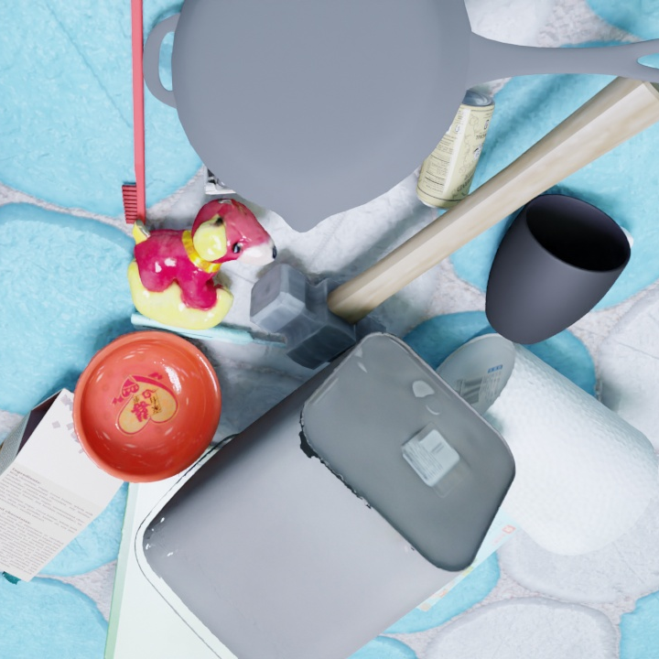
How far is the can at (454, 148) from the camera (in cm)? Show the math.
Endpoints: (473, 88), (436, 207)
Actual size ≈ 9.0 cm
Size in the image = sqrt((473 - 436)^2 + (207 - 88)^2) = 125 px
Focal length ≈ 840 px
Depth = focal length * actual size / size in the image = 840 * 9.0 / 125 = 60.5 cm
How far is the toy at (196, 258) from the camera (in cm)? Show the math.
Endpoints: (133, 256), (276, 256)
Actual size ≈ 11.2 cm
Size in the image = 276 - 133 = 143 px
Depth = focal length * actual size / size in the image = 840 * 11.2 / 143 = 65.8 cm
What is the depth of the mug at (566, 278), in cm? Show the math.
Endpoints: (595, 206), (503, 336)
Actual size ≈ 12.3 cm
Size in the image = sqrt((595 - 503)^2 + (336 - 206)^2) = 159 px
Depth = focal length * actual size / size in the image = 840 * 12.3 / 159 = 65.0 cm
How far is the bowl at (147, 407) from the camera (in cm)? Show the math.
Endpoints: (147, 331), (147, 483)
Actual size ≈ 13.1 cm
Size in the image = 483 - 331 = 152 px
Depth = focal length * actual size / size in the image = 840 * 13.1 / 152 = 72.4 cm
